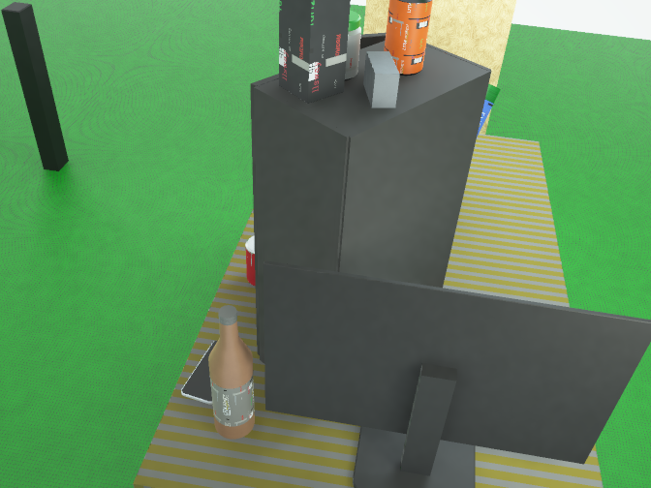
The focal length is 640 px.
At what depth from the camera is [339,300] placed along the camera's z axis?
3.161ft

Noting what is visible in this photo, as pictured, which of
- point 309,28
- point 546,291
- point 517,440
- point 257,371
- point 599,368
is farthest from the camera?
point 546,291

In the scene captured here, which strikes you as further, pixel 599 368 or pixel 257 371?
pixel 257 371

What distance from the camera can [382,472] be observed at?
1.16m

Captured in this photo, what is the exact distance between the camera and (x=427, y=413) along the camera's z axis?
1.05 metres

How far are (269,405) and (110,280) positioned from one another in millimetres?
1629

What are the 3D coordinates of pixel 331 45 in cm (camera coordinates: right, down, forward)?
(0.9, -28.2, 91.1)

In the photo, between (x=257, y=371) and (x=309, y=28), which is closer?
(x=309, y=28)

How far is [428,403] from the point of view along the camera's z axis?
1.03 metres

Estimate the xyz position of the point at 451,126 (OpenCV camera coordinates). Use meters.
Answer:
(0.210, -0.196, 1.063)

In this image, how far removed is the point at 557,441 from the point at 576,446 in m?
0.04

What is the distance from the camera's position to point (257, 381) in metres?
1.32

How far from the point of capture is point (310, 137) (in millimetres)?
926

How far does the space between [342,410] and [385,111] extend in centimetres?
52.4

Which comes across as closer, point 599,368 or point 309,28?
point 309,28

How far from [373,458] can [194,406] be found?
364 mm

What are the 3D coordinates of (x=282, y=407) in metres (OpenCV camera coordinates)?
(-0.077, 0.292, 1.152)

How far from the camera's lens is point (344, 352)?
3.393ft

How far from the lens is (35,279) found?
2574mm

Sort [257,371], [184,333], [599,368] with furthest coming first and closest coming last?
[184,333] > [257,371] > [599,368]

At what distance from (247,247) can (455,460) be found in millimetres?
648

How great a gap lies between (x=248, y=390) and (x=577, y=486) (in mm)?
629

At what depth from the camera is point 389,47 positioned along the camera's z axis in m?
1.01
